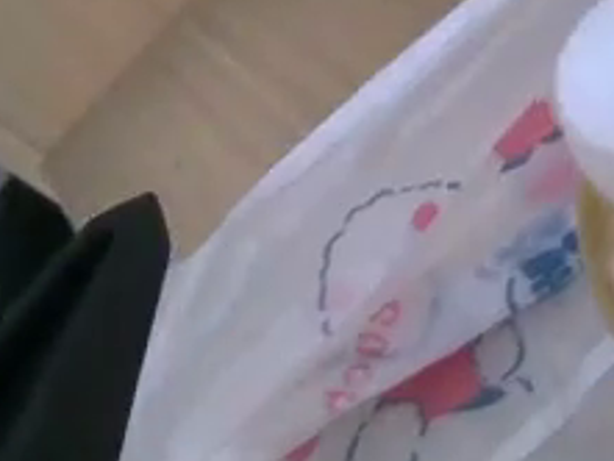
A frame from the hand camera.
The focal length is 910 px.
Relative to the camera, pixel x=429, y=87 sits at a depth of 282 millimeters.
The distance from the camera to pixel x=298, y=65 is 488 millimeters.
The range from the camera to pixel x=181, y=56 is 564 millimeters.
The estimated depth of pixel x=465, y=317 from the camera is 305 millimeters.
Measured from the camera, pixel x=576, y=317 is 289 millimeters away.
